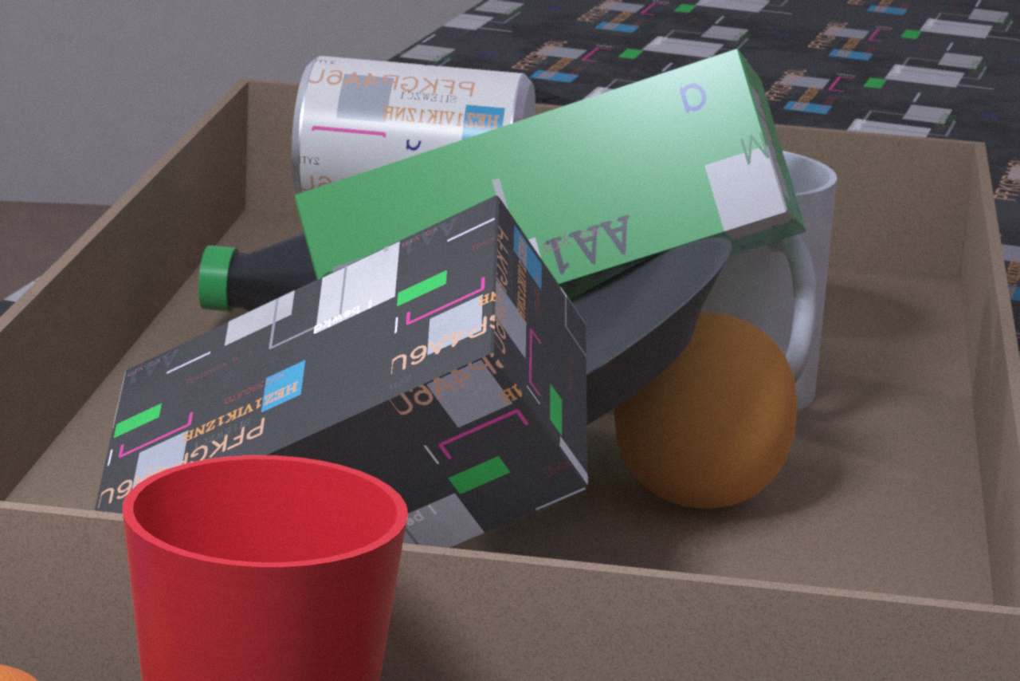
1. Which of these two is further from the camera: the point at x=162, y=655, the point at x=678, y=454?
The point at x=678, y=454.
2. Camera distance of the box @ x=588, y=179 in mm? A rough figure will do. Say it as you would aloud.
One thousand seventy-eight millimetres.
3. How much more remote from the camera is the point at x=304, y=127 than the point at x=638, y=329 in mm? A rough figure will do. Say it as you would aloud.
Two hundred millimetres.
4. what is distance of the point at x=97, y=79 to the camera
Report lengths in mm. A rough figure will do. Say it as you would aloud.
Three thousand four hundred ninety-seven millimetres.
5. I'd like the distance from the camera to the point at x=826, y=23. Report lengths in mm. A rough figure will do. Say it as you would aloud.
Two thousand eight millimetres.
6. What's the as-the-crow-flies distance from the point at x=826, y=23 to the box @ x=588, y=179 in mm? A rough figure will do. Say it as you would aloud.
Nine hundred seventy millimetres.
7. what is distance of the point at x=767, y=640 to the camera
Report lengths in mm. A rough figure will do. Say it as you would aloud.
Eight hundred thirty-two millimetres.
